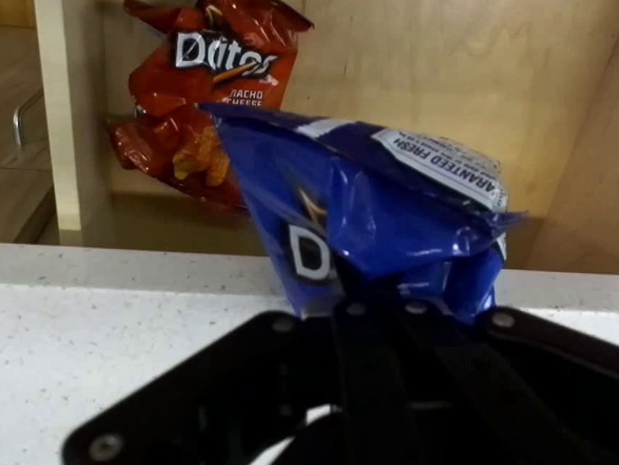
**Question:** So how far away from us is point (500, 93) in this picture? No need to be exact.
**Answer:** 386 mm

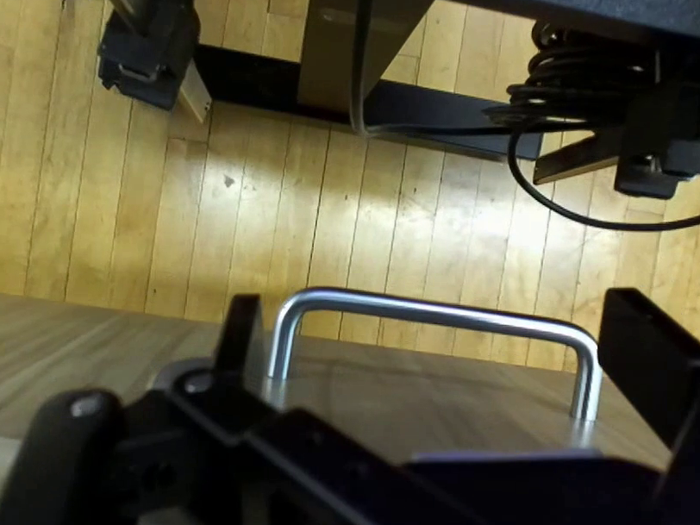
**Question:** So how far away from us is point (386, 228) in this picture? No need to be exact.
**Answer:** 901 mm

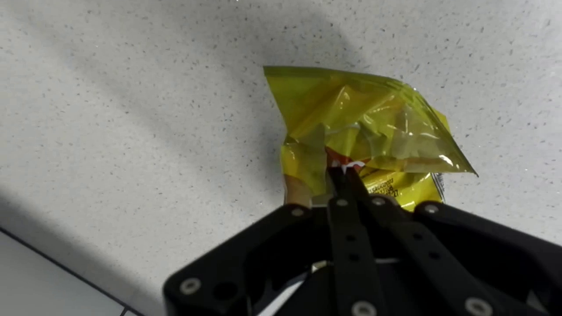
**Question:** So how far away from us is the crinkled yellow snack bag @ (373, 118) in this picture? No need to be exact.
**Answer:** 167 mm

